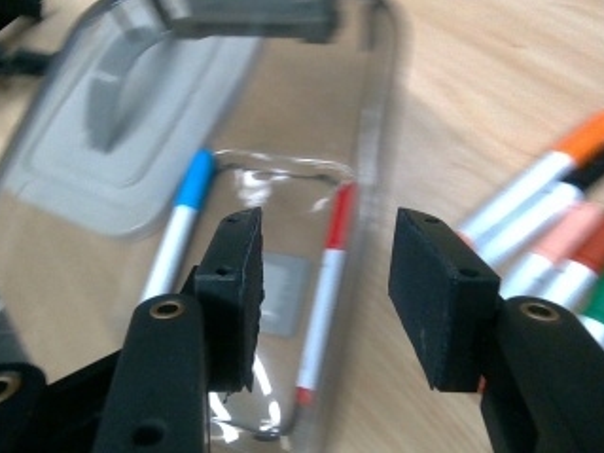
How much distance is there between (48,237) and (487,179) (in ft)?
1.066

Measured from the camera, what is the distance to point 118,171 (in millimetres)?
319

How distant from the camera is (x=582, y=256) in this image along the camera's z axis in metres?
0.230

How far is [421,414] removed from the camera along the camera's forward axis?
22.9 centimetres

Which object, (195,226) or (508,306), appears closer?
(508,306)

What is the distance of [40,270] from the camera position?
11.99 inches

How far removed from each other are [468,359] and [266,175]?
23.9 cm

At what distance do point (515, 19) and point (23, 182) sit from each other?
1.352 feet

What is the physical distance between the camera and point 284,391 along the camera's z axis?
242 millimetres

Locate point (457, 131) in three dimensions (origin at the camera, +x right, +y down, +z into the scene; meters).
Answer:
(0.107, -0.066, 0.288)

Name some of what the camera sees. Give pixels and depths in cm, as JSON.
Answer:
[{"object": "blue marker", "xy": [178, 224], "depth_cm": 28.2}]

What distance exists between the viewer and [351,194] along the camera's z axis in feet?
0.877

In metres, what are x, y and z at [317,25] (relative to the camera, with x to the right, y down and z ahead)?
(0.007, -0.096, 0.197)

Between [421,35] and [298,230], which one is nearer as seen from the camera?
[298,230]

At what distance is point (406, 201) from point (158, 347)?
237mm

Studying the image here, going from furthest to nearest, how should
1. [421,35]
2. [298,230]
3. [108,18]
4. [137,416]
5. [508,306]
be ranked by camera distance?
1. [421,35]
2. [298,230]
3. [108,18]
4. [508,306]
5. [137,416]

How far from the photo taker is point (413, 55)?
0.318 meters

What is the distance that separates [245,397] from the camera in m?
0.244
